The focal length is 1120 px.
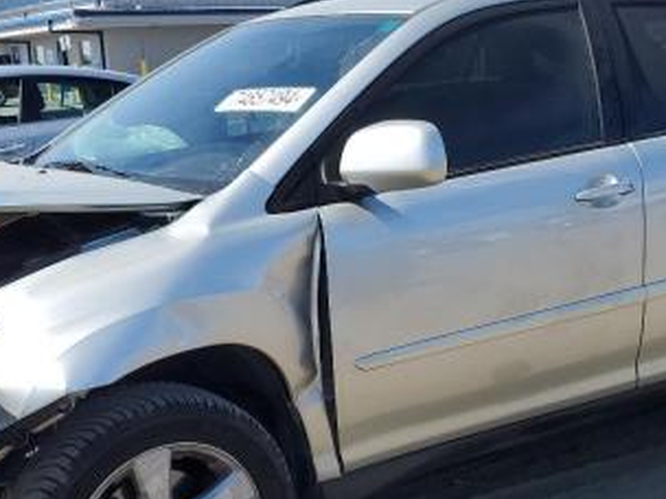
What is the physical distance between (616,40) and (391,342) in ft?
4.84

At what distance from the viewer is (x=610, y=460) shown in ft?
14.3

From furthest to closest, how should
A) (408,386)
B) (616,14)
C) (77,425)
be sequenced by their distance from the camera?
(616,14), (408,386), (77,425)

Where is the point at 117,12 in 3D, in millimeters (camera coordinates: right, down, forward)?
(-5570, -6121, 29526)

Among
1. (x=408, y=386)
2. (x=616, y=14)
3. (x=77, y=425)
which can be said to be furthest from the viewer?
(x=616, y=14)

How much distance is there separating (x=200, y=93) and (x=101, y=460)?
159cm

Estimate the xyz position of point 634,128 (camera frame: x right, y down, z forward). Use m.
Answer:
(1.05, -0.42, 3.91)

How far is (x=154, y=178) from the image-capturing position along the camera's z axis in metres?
3.55

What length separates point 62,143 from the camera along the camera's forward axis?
4.28 m

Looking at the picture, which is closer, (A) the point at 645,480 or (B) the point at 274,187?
(B) the point at 274,187

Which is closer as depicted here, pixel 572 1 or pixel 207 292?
pixel 207 292

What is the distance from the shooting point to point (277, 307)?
3130 mm

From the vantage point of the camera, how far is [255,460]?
3065 mm

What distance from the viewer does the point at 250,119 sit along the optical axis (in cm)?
358

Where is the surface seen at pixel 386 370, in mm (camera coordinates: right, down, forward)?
(159, 361, 3319)

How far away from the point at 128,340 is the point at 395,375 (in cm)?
87

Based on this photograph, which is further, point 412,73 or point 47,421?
point 412,73

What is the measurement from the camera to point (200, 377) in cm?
318

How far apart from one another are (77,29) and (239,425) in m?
28.0

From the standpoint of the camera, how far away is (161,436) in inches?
114

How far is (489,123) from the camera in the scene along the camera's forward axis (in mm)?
3665

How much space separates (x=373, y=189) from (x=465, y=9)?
2.73 feet

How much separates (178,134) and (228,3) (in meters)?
31.1
